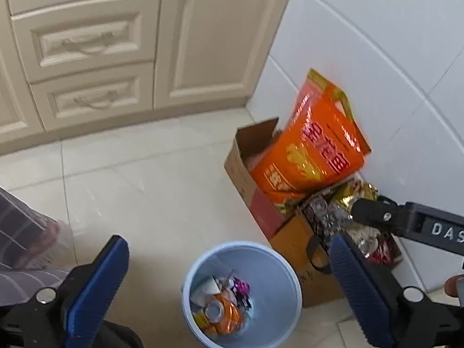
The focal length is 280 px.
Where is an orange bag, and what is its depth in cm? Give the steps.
Position in the image: (322, 146)
Edge pixels: (282, 132), (352, 173)
Size in pixels = √((352 − 282)² + (173 − 132)²) = 81 px
Real size ≈ 22.8 cm
Depth = focal length × real size ÷ size in pixels = 280 × 22.8 ÷ 81 = 78.8 cm
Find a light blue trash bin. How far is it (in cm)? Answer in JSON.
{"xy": [274, 314], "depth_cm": 59.6}
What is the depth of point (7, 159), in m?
0.790
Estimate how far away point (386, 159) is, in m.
0.628
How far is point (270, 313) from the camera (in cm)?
61.4
